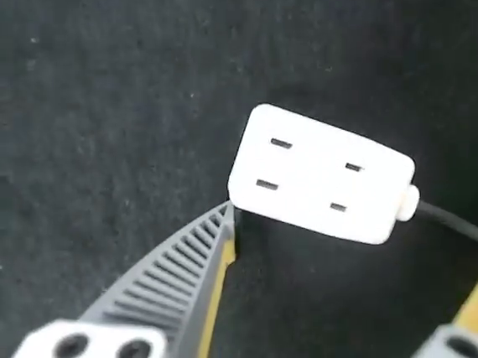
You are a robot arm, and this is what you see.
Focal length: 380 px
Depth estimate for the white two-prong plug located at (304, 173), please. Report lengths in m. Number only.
0.105

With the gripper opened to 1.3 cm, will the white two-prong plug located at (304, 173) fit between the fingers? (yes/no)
no

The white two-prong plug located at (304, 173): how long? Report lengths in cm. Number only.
5.7

